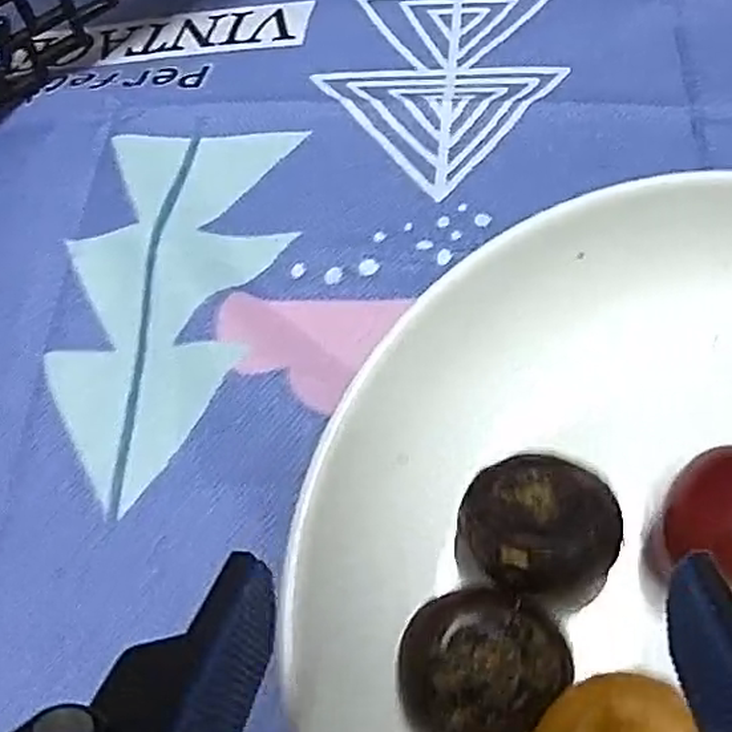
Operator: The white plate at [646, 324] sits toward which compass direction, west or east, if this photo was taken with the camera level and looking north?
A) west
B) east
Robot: B
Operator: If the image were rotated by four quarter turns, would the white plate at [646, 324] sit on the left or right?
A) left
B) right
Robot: B
